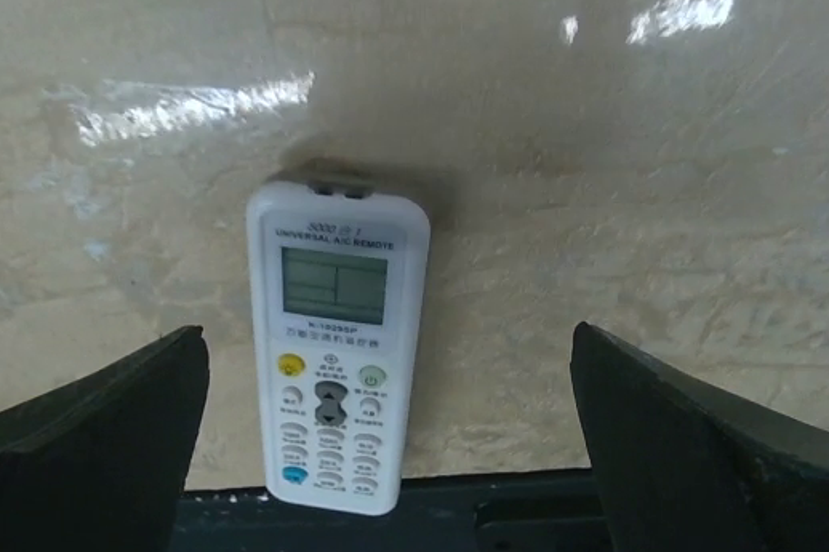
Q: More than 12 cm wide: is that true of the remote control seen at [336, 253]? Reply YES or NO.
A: NO
